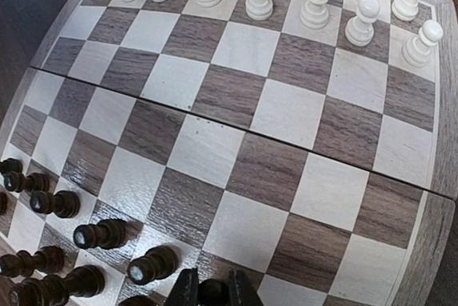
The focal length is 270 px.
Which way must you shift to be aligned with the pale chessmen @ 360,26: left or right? right
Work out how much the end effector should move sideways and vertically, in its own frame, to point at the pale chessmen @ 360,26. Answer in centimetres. right 7.5 cm / up 9.2 cm
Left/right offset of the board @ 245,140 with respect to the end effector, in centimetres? right 1.5 cm
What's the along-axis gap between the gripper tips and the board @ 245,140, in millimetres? 51 mm
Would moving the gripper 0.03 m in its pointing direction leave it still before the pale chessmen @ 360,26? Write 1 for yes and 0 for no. 1
